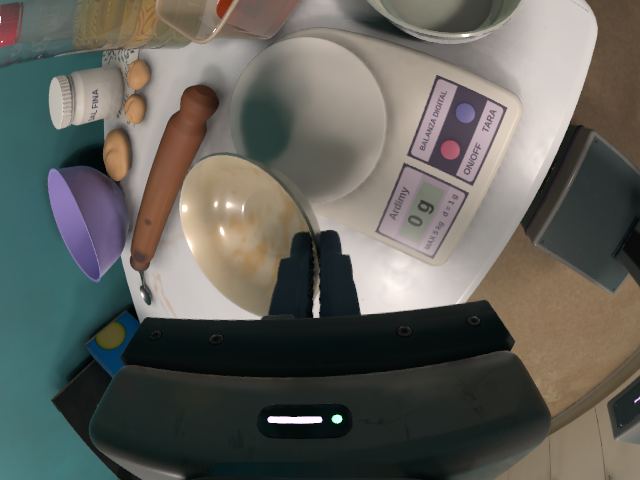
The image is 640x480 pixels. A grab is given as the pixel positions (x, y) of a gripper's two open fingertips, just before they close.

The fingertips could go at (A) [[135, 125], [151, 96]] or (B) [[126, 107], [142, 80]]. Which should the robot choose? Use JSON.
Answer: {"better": "A", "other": "slips"}

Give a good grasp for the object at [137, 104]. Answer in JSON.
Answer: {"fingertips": [[136, 83], [143, 133]]}

